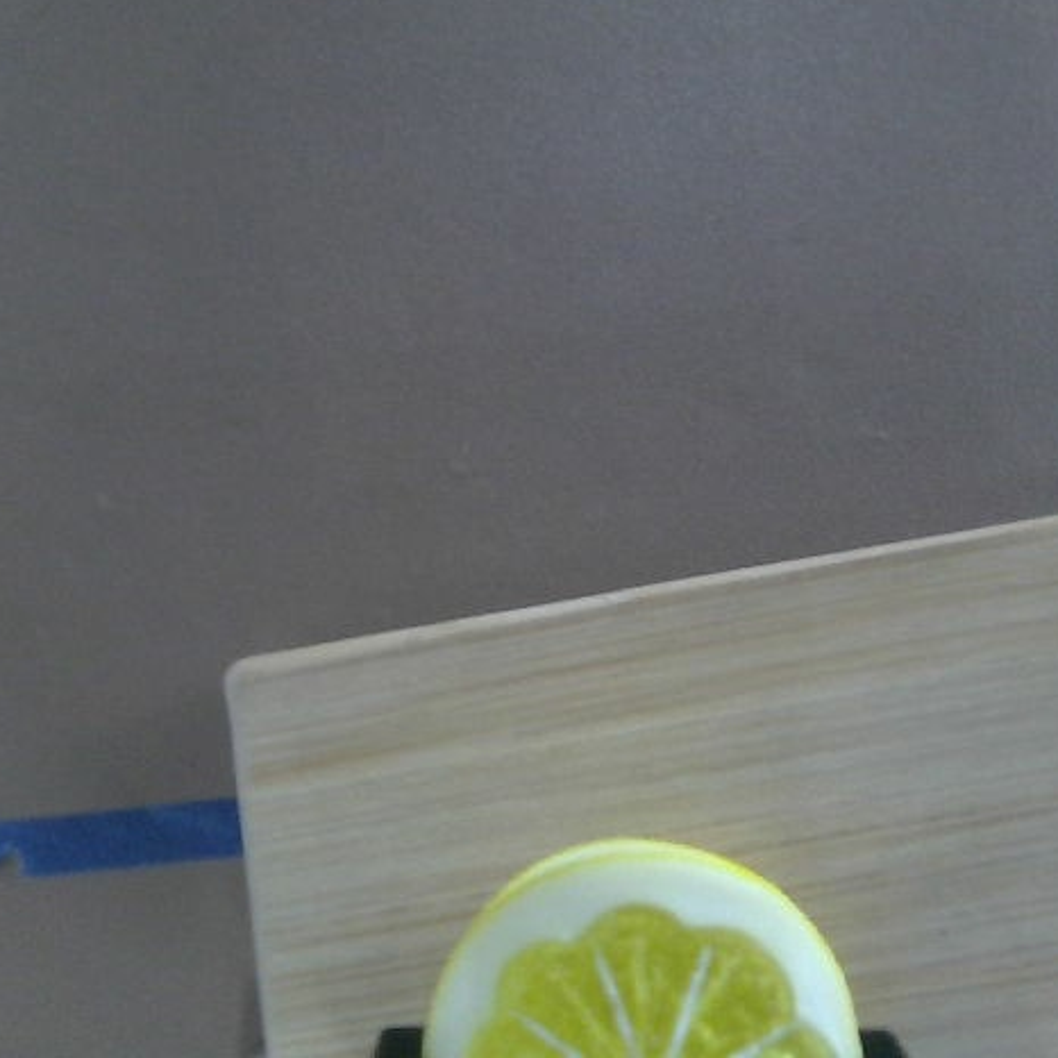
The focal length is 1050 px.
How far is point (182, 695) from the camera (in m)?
0.190
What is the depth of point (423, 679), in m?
0.170
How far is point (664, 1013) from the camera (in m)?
0.127
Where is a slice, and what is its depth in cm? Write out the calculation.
Pixel: (627, 945)
Endpoints: (455, 949), (829, 949)
Apparent size = 829 - 455 = 374 px
Real size ≈ 4.9 cm
Distance from the camera = focal length · real size / apparent size = 1050 · 4.9 / 374 = 13.8 cm
